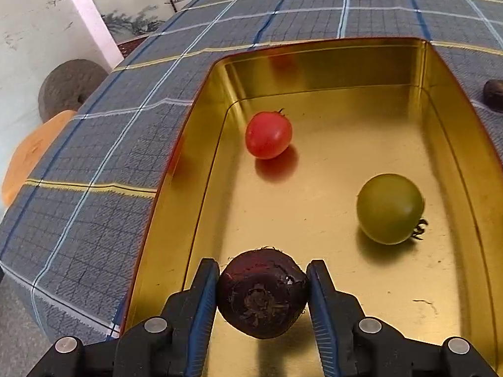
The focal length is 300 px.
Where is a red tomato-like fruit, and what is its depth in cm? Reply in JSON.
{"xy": [269, 131], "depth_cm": 19.9}
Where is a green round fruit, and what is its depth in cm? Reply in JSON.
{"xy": [389, 204], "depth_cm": 14.0}
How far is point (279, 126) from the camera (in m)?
0.200
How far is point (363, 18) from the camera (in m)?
0.332
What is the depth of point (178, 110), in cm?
28.8
